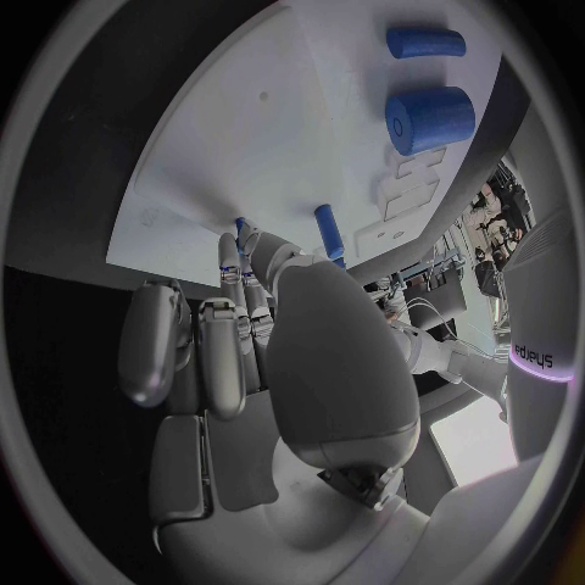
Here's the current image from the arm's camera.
From the lens, the surface at (308, 195) is about 14 centimetres away.
The distance between the camera and the surface at (308, 246) comes out to 22 centimetres.
Measured from the camera, the closer of the surface at (369, 243) and the surface at (397, 293) is the surface at (369, 243).
